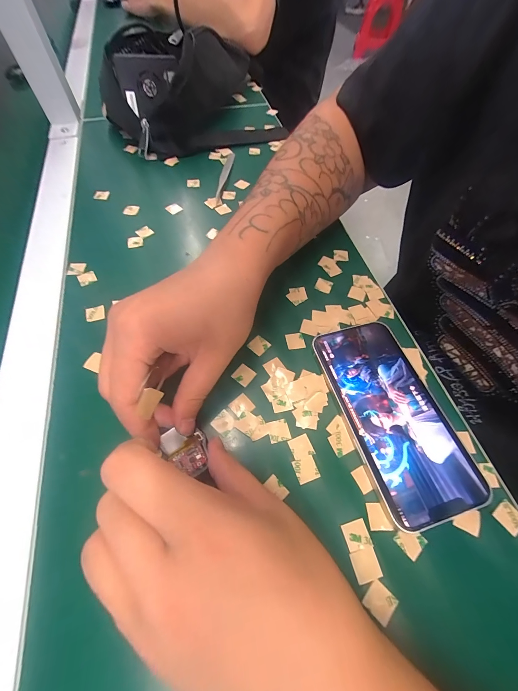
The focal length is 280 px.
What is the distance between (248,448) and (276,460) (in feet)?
0.070

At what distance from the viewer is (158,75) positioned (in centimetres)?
35.8

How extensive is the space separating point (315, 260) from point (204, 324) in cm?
17.4

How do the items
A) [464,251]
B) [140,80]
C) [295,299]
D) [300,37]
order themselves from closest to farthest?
1. [464,251]
2. [295,299]
3. [140,80]
4. [300,37]

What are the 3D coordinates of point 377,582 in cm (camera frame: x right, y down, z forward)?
(6.8, 13.7, 16.1)

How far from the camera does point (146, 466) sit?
118 millimetres

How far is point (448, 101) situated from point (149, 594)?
1.038 ft

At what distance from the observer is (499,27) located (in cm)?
15.6

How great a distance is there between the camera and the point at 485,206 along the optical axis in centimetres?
16.5

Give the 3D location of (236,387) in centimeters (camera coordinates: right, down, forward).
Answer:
(-1.7, 3.3, 21.9)

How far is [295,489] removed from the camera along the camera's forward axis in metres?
0.184

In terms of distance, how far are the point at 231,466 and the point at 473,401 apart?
0.654ft

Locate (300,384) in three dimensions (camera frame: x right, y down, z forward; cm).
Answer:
(3.2, 3.1, 21.8)

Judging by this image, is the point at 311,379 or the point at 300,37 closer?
the point at 311,379

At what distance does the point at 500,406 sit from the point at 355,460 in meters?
0.123

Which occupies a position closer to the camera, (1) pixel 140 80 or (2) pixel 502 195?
(2) pixel 502 195

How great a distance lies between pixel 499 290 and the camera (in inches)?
6.89

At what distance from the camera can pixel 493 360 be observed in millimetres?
205

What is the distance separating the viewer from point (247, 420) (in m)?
0.204

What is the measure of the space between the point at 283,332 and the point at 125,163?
1.152 ft

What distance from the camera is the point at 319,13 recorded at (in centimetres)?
82.2

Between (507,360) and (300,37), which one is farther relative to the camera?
(300,37)

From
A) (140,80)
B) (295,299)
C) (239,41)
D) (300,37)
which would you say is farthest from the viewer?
(300,37)
